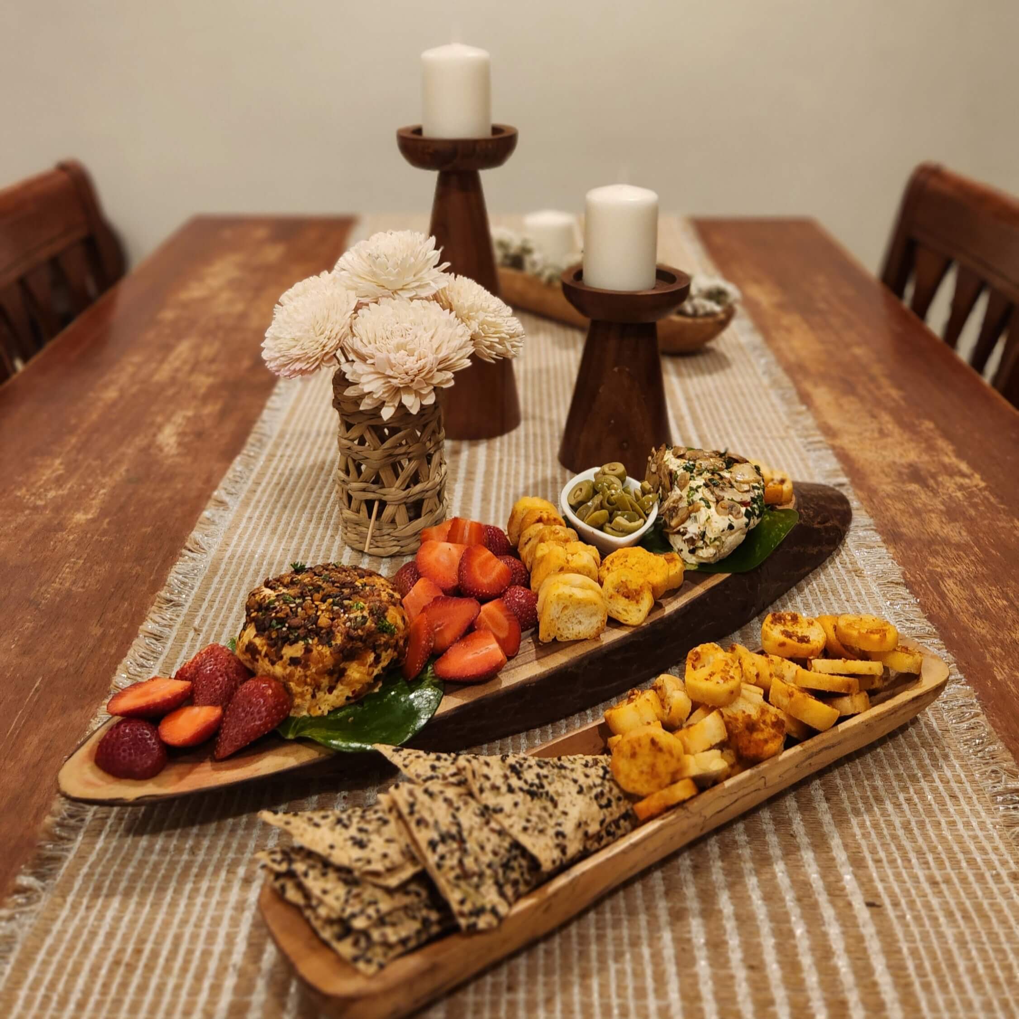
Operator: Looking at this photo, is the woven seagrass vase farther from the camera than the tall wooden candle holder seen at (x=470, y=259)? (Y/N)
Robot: N
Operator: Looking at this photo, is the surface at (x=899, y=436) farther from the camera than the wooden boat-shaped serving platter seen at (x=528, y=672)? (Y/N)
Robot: Y
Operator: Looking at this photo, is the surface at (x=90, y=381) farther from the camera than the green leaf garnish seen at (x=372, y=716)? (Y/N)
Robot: Y
